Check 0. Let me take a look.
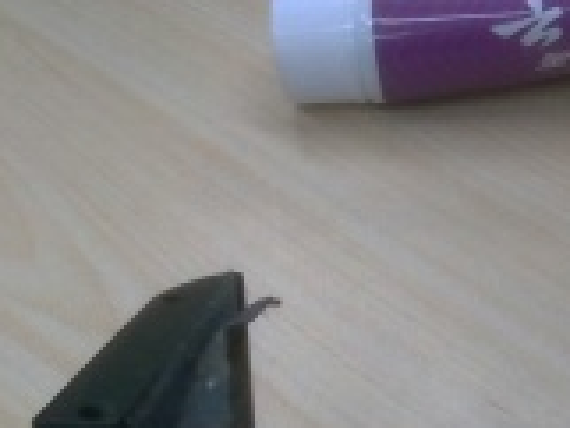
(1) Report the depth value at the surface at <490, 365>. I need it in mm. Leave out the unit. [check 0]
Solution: 142
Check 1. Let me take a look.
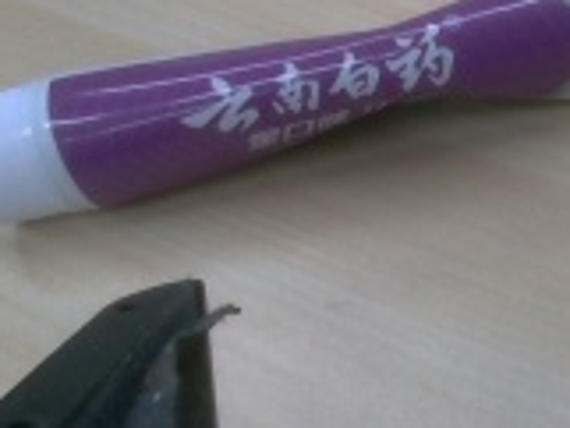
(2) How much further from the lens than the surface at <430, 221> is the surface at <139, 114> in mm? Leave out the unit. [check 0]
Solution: 35
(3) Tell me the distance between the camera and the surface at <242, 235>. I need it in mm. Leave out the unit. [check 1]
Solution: 170
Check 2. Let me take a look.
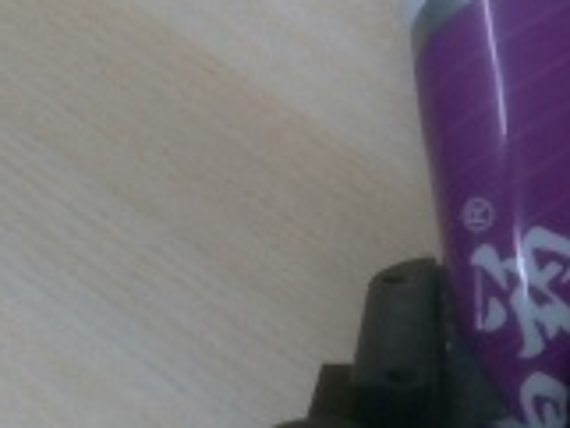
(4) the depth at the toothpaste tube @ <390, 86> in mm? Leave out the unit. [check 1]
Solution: 151
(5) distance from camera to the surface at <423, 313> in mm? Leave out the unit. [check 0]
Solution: 151
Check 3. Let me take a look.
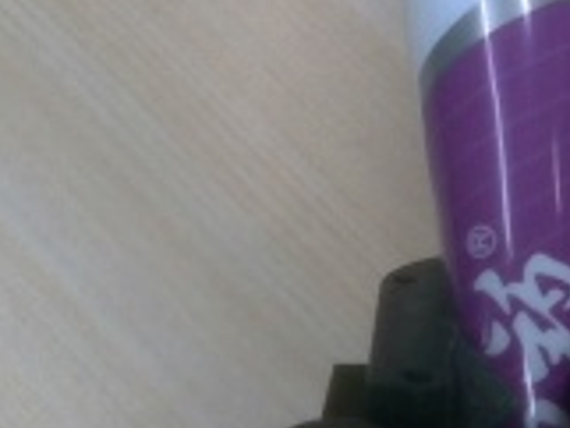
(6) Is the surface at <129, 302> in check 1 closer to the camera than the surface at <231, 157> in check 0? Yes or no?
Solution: yes
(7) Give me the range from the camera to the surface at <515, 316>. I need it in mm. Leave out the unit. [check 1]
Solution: 144
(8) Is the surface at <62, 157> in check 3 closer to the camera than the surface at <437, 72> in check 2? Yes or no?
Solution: no
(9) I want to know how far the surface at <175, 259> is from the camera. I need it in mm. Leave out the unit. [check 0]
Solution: 171
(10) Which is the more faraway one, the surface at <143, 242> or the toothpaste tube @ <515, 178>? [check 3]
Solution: surface at <143, 242>
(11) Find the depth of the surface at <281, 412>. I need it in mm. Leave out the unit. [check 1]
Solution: 144
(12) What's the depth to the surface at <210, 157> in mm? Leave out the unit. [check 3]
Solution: 161
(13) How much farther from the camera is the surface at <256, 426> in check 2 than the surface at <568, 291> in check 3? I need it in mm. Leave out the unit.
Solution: 47
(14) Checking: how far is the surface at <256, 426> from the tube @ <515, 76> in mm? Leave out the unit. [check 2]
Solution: 76
